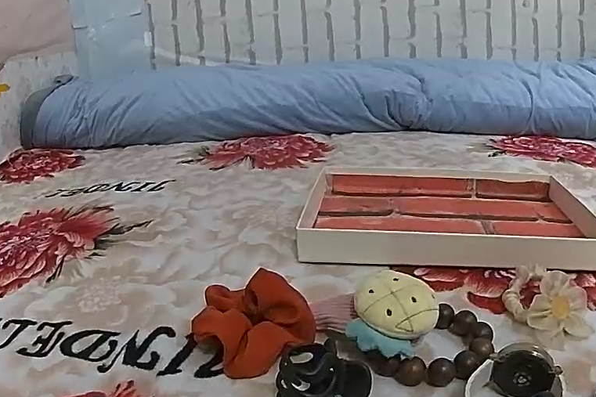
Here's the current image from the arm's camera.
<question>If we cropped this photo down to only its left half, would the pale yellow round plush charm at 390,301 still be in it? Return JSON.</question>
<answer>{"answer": "no"}</answer>
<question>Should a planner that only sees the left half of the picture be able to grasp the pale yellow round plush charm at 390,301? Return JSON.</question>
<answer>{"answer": "no"}</answer>
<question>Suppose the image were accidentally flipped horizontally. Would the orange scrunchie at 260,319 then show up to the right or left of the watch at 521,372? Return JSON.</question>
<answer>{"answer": "right"}</answer>
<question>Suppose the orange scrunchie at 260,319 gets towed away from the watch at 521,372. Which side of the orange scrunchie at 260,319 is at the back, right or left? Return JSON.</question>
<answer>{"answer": "right"}</answer>
